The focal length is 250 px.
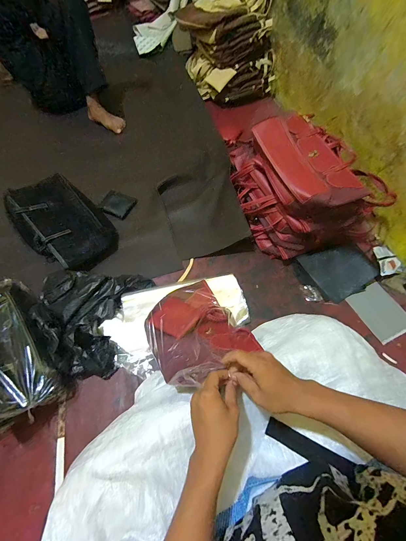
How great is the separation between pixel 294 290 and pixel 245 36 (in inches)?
50.48

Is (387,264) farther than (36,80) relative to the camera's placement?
No

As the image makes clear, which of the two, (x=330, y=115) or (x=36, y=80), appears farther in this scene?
(x=36, y=80)

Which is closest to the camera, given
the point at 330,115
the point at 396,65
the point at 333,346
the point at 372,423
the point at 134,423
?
the point at 372,423

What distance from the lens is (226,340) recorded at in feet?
1.71

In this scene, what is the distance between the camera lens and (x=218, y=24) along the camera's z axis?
1190 millimetres

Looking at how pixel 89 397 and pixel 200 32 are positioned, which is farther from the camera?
pixel 200 32

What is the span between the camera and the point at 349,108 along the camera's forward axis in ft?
2.95

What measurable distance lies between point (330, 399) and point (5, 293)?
32.77 inches

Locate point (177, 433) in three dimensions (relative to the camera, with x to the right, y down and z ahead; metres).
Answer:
(-0.046, 0.295, 0.453)

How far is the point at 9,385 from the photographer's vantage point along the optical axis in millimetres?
581

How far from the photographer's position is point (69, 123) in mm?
1353

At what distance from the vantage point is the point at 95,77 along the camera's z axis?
50.98 inches

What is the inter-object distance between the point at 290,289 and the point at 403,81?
0.64 metres

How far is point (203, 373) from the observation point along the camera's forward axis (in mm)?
430

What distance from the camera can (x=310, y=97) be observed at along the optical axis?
1.10 m

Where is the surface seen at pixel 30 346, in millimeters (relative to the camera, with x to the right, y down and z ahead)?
(-435, 192, 633)

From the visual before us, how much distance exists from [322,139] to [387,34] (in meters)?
0.28

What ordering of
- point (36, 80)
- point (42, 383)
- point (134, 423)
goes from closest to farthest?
point (134, 423) → point (42, 383) → point (36, 80)

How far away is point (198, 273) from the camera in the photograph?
821 millimetres

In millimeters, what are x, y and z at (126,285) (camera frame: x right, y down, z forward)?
(-237, 47, 783)

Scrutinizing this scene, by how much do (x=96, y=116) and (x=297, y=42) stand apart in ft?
3.30

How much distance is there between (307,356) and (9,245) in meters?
1.25
